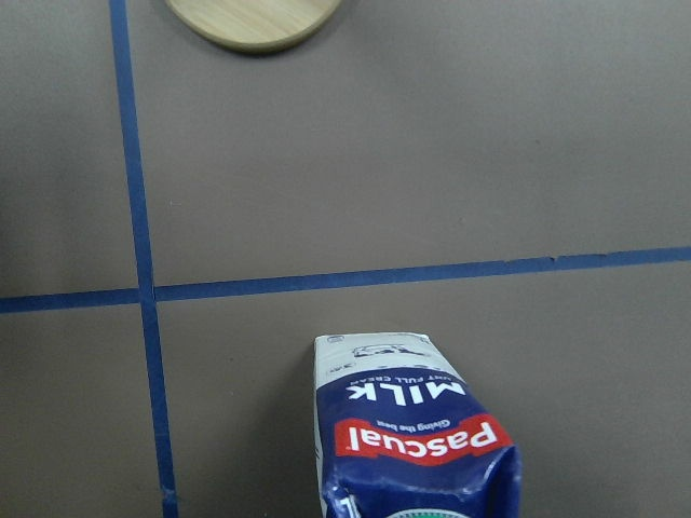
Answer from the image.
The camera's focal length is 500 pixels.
Let me know the depth of pixel (363,398). Reply in plain English. I'd say 190mm.
Depth estimate for pixel (457,321), please. Reply in plain English. About 332mm.
Tell me the distance from the camera to pixel (673,230). Reply in plain English. 335mm or so.
Does pixel (412,301) lie beyond 200mm of the camera? Yes or no? Yes
Give me the depth of pixel (591,213). Reply in plain English. Close to 331mm.
If I'm looking through this camera, how far away is pixel (517,144)? Reply in plain English. About 325mm.
